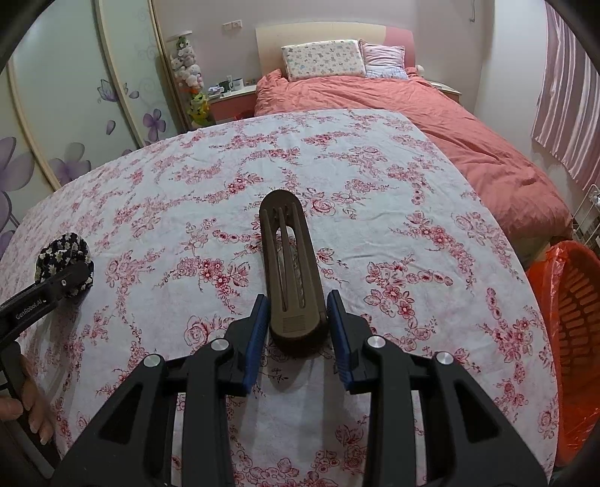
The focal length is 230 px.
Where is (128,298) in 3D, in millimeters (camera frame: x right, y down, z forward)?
(-132, 41, 139)

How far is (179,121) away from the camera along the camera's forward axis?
180.2 centimetres

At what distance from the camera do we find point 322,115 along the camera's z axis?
307 millimetres

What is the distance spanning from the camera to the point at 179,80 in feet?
4.762

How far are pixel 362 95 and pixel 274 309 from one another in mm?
1479

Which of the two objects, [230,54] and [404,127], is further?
[230,54]

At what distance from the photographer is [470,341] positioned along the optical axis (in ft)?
0.328

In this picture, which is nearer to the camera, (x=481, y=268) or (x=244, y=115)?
(x=481, y=268)

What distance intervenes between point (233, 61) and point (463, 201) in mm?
2225

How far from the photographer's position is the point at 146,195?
22.2 cm

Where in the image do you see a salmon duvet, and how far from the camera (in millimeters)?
(413,112), 985 millimeters

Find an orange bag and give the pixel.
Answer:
[574, 318]

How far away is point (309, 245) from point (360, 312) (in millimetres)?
50

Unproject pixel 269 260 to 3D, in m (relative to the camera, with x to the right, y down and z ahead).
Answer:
(-0.018, 0.010, 0.135)

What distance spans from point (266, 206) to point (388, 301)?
0.100m

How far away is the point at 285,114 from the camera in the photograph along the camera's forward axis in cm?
32.2

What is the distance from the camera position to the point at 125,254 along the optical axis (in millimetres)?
168

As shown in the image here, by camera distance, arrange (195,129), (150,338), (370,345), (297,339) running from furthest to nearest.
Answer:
(195,129)
(150,338)
(297,339)
(370,345)

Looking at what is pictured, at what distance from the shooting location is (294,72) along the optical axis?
145.6 cm
